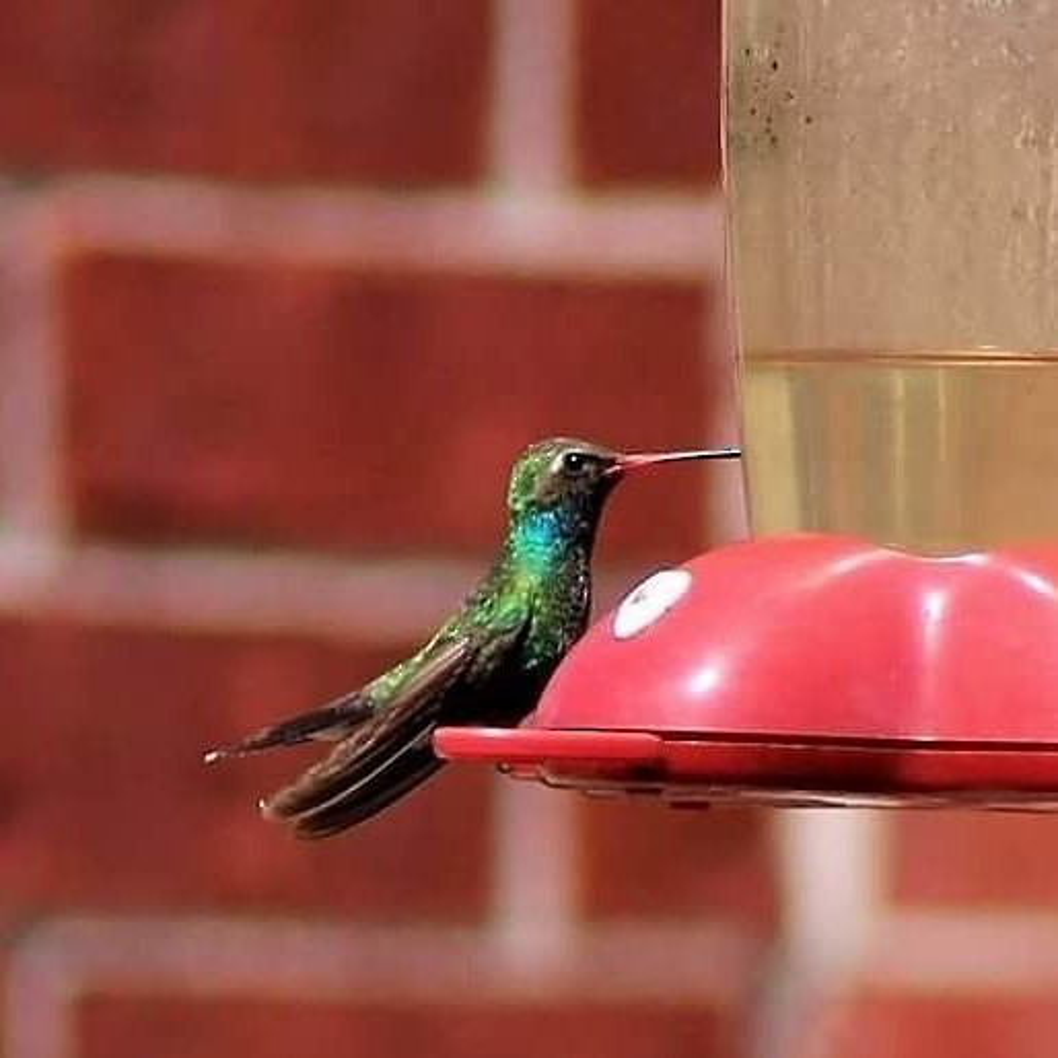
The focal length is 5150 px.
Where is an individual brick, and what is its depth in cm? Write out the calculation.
Position in the image: (367, 402)
Edge pixels: (71, 402), (700, 402)
Apparent size = 700 - 71 = 629 px
Real size ~ 19.3 cm
Distance = focal length * real size / apparent size = 5150 * 19.3 / 629 = 158.0 cm
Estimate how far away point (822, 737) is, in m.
1.07
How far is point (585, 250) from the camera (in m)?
1.57
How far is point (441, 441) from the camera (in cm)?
157.8
